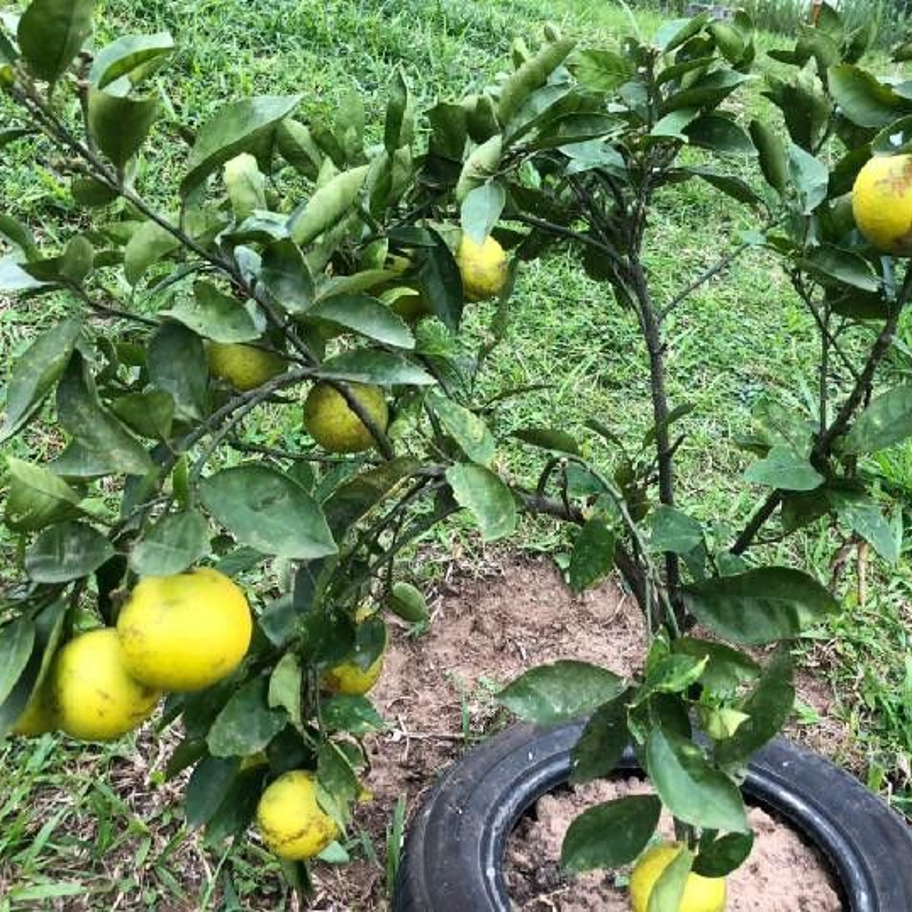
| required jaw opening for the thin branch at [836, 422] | 0.01 metres |
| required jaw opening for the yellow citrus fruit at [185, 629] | 0.07 metres |
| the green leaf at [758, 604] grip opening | 0.05 metres |
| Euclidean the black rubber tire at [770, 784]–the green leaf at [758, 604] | 0.40 metres |
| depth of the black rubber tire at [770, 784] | 1.59 metres |
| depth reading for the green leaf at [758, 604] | 1.24 metres |
